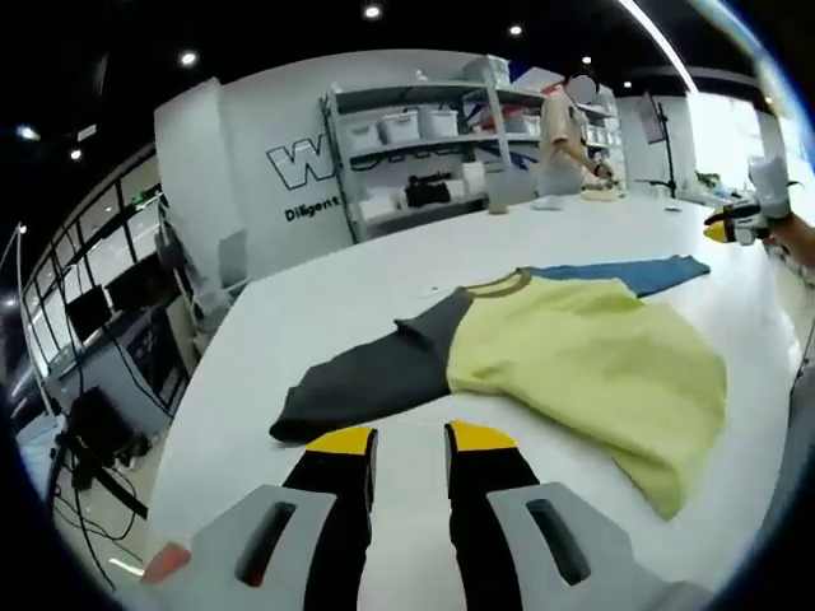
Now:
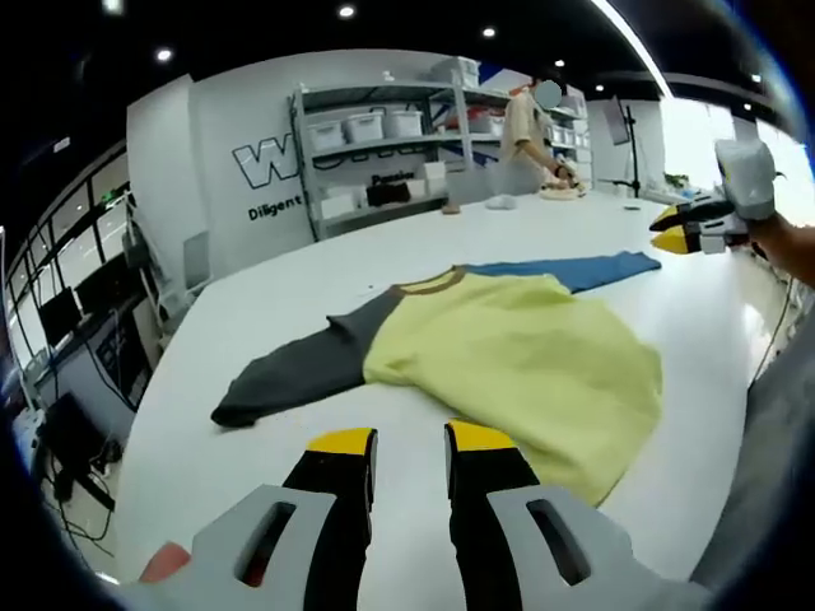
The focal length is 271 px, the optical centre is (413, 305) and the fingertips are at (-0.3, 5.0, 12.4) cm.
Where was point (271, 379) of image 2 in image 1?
[339, 389]
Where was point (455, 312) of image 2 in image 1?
[529, 317]
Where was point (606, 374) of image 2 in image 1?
[685, 380]
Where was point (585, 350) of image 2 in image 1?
[663, 356]
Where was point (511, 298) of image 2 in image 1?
[582, 303]
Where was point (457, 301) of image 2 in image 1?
[529, 305]
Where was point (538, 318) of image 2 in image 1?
[612, 324]
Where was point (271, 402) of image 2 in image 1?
[343, 415]
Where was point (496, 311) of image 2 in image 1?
[569, 316]
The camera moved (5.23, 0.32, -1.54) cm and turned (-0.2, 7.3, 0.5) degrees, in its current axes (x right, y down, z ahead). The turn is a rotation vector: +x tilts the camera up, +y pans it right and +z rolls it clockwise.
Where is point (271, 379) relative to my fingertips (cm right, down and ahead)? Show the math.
Same point in image 1: (339, 389)
Lens distortion: too large to triangulate
Estimated depth ≈ 27.5 cm
Right of the camera ≈ -16.3 cm
Down from the camera ≈ 8.6 cm
Offset = (right, down, depth) - fingertips = (-16.3, 8.6, 27.5) - (-0.3, 5.0, 12.4) = (-16.0, 3.6, 15.1) cm
Would the fingertips close on that exact spot? no
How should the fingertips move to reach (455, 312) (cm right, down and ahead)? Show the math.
Same point in image 1: (529, 317)
Lens distortion: too large to triangulate
Estimated depth ≈ 33.5 cm
Right of the camera = (x - centre x) * depth / focal length = (455 - 413) * 33.5 / 271 = 5.2 cm
Down from the camera = (y - centre y) * depth / focal length = (312 - 305) * 33.5 / 271 = 0.9 cm
Offset = (right, down, depth) - fingertips = (5.2, 0.9, 33.5) - (-0.3, 5.0, 12.4) = (5.5, -4.1, 21.1) cm
Would the fingertips close on that exact spot? no
